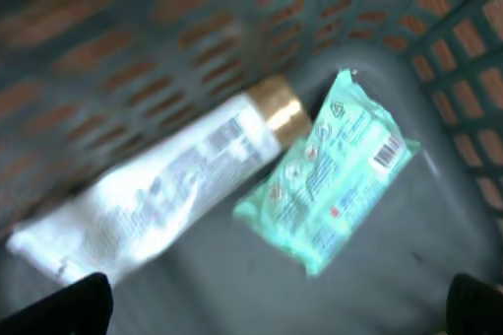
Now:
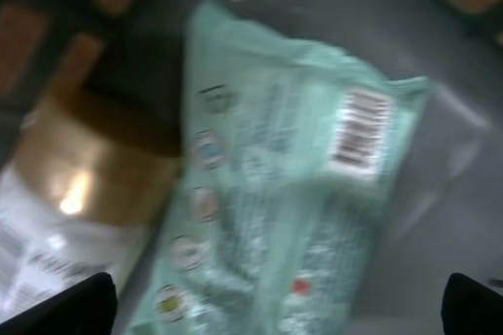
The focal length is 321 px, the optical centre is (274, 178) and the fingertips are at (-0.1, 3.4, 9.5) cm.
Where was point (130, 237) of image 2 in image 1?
[275, 151]
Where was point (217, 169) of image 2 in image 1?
[322, 141]
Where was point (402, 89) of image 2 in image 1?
[408, 143]
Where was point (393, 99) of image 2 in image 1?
[405, 145]
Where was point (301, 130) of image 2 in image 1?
[364, 140]
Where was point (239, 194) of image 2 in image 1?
[325, 156]
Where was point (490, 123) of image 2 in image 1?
[440, 175]
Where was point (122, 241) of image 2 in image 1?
[273, 151]
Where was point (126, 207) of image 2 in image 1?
[287, 136]
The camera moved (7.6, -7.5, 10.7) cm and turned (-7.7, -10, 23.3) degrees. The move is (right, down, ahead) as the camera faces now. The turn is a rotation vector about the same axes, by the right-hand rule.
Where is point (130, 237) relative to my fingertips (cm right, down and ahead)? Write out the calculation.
Match in image 1: (275, 151)
Lens distortion: small
Corrected for the turn = (275, 151) rotated by (7.7, 10, -23.3) degrees = (311, 98)
Parallax in x = 311 - 130 = 181 px
Pixels from centre = 311 - 274 = 37 px
Depth = (focal length * move right - pixels from centre * move ahead) / parallax = (321 * 7.6 - 37 * 10.7) / 181 = (2439.6 - 395.9) / 181 = 2043.7 / 181 = 11.3 cm
Right of the camera = (x - centre x) * depth / focal length = (130 - 274) * 11.3 / 321 = -5.1 cm
Down from the camera = (y - centre y) * depth / focal length = (237 - 178) * 11.3 / 321 = 2.1 cm
From the fingertips = (right, down, depth) - fingertips = (-5.1, 2.1, 11.3) - (-0.1, 3.4, 9.5) = (-5.0, -1.3, 1.8) cm
Between the fingers? no
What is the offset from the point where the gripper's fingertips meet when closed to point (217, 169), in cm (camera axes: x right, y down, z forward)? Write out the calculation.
Match in image 1: (322, 141)
Lens distortion: small
Corrected for the turn = (322, 141) rotated by (7.7, 10, -23.3) degrees = (353, 66)
Parallax in x = 353 - 217 = 136 px
Pixels from centre = 353 - 274 = 79 px
Depth = (focal length * move right - pixels from centre * move ahead) / parallax = (321 * 7.6 - 79 * 10.7) / 136 = (2439.6 - 845.3) / 136 = 1594.3 / 136 = 11.7 cm
Right of the camera = (x - centre x) * depth / focal length = (217 - 274) * 11.7 / 321 = -2.1 cm
Down from the camera = (y - centre y) * depth / focal length = (169 - 178) * 11.7 / 321 = -0.3 cm
From the fingertips = (right, down, depth) - fingertips = (-2.1, -0.3, 11.7) - (-0.1, 3.4, 9.5) = (-2.0, -3.7, 2.2) cm
Between the fingers? no
